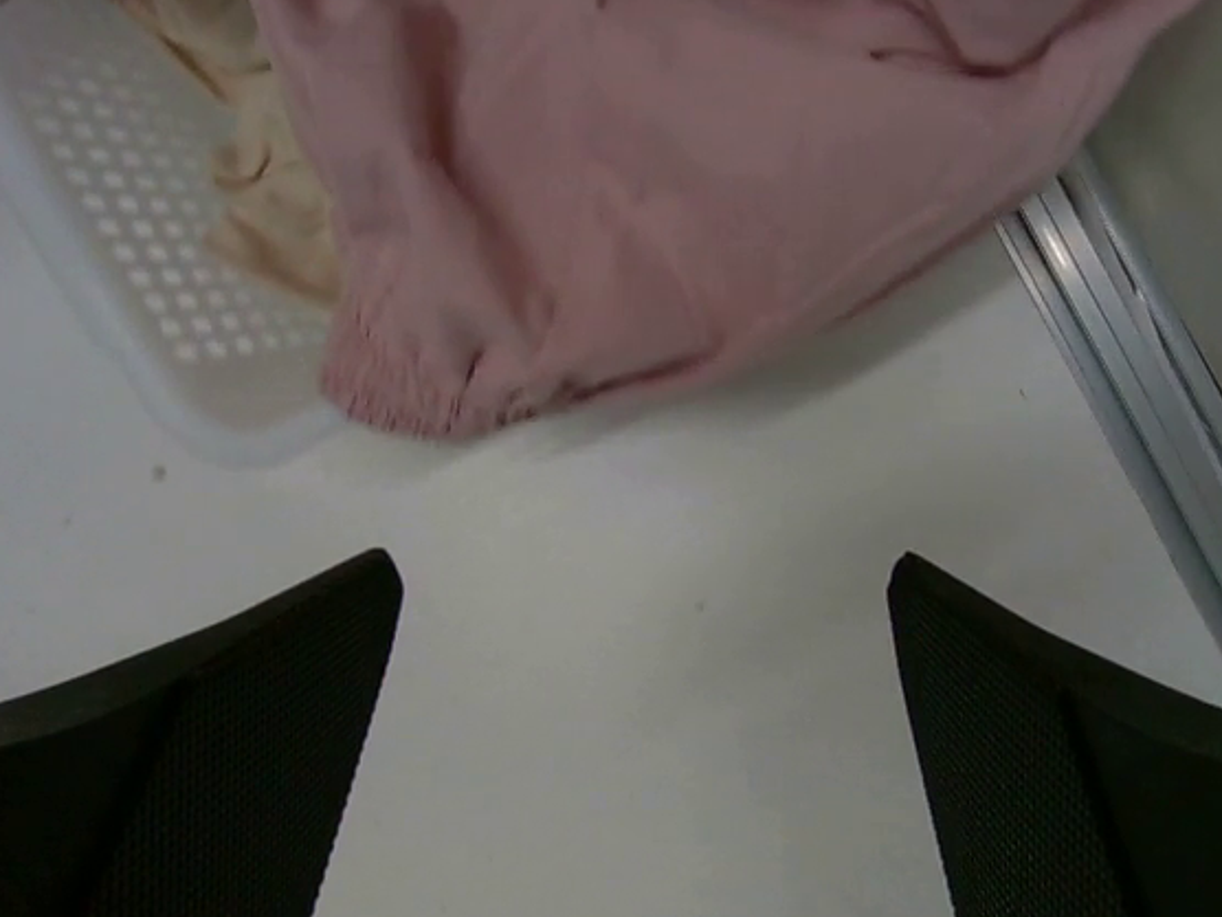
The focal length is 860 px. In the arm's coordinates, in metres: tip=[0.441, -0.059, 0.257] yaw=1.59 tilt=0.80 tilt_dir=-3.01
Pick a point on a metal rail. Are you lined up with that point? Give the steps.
Metal rail: at (1174, 434)
Where the gripper would land if it went straight down: (723, 458)
Error right in the image ≈ 0.197 m
Error up in the image ≈ 0.013 m
Image right, in the arm's axes = (cos(yaw), sin(yaw)) = (cos(1.59), sin(1.59)) = (-0.019, 1.000)
Image up, in the arm's axes = (-sin(yaw), cos(yaw)) = (-1.000, -0.019)
Move = error right × image right + error up × image up = 0.197 × (-0.019, 1.000) + 0.013 × (-1.000, -0.019) = (-0.017, 0.197) m
New position = tip + move = (0.441, -0.059) + (-0.017, 0.197) = (0.424, 0.138) m
Distance to move = √((-0.017)² + 0.197²) = 0.198 m
Lined up (within 0.02 m)? 0.198 ≥ 0.02, so no
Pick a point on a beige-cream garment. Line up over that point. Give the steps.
Beige-cream garment: at (227, 82)
Where the gripper would land if it went straight down: (723, 458)
Error right in the image ≈ -0.209 m
Error up in the image ≈ 0.159 m
Image right, in the arm's axes = (cos(yaw), sin(yaw)) = (cos(1.59), sin(1.59)) = (-0.019, 1.000)
Image up, in the arm's axes = (-sin(yaw), cos(yaw)) = (-1.000, -0.019)
Move = error right × image right + error up × image up = -0.209 × (-0.019, 1.000) + 0.159 × (-1.000, -0.019) = (-0.155, -0.212) m
New position = tip + move = (0.441, -0.059) + (-0.155, -0.212) = (0.286, -0.271) m
Distance to move = √((-0.155)² + (-0.212)²) = 0.263 m
Already lined up (within 0.02 m)? 0.263 ≥ 0.02, so no
